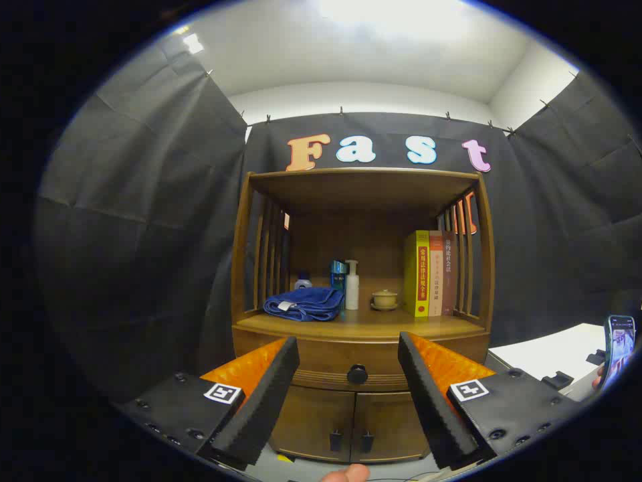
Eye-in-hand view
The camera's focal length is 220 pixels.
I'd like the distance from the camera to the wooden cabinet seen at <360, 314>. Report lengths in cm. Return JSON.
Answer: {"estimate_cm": 62.3}
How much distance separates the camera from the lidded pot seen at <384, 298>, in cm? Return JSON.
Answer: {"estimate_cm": 66.8}
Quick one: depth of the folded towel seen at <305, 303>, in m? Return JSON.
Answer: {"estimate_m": 0.547}
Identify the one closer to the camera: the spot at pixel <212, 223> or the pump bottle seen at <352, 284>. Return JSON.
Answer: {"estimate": "pump bottle seen at <352, 284>"}
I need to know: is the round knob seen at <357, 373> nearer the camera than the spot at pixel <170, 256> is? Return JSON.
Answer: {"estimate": true}
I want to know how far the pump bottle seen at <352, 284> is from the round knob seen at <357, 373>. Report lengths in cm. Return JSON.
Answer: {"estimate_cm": 42.8}
